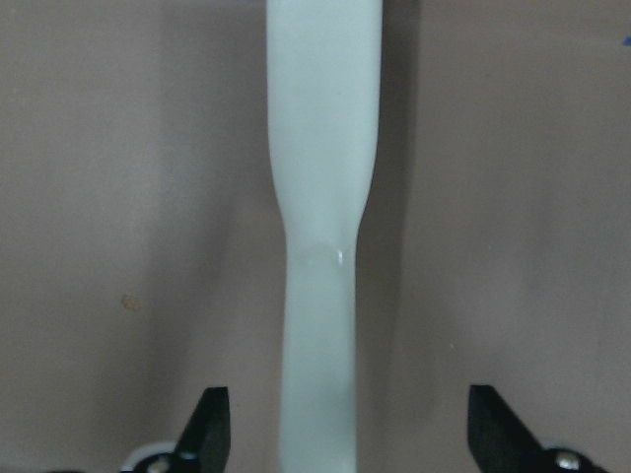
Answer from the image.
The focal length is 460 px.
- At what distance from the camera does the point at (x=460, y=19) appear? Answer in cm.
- About 20.5 centimetres from the camera.
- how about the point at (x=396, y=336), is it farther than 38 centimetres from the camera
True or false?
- False
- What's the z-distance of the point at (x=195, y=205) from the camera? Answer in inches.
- 8.4 inches from the camera.
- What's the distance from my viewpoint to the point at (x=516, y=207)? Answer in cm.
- 20.8 centimetres from the camera.
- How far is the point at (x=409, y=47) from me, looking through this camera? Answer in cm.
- That's 20.6 centimetres.
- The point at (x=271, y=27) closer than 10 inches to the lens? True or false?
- True
